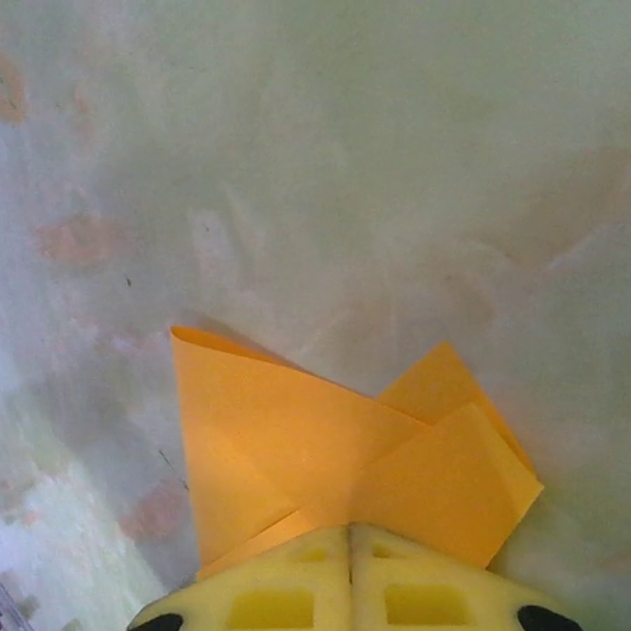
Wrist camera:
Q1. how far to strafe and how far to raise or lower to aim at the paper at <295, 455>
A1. Left: 0.4 in, up: 0.4 in

